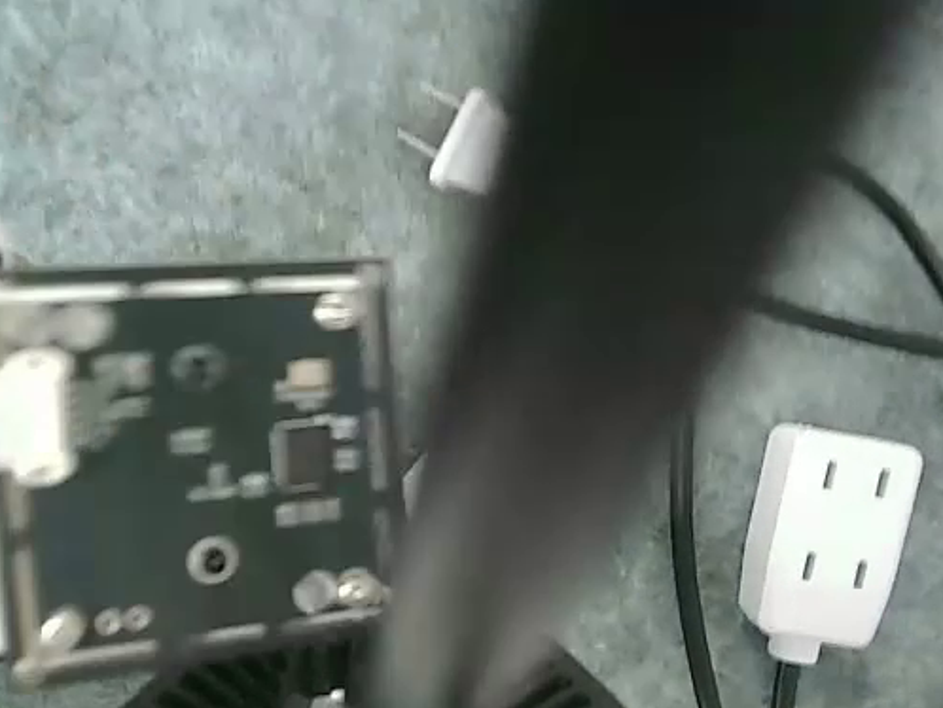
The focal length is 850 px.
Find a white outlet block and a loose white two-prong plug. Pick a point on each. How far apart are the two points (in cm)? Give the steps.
White outlet block: pixel (826, 534), depth ≈ 19.6 cm
Loose white two-prong plug: pixel (464, 137), depth ≈ 20.1 cm
Offset in the image plane ≈ 12.5 cm
Depth offset = 20.1 - 19.6 = 0.5 cm
Total distance = sqrt(offset in the image plane^2 + depth offset^2) = sqrt(12.5^2 + 0.5^2) = 12.5 cm
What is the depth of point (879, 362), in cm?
22.0
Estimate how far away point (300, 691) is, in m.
0.103
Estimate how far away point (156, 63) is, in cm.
21.5
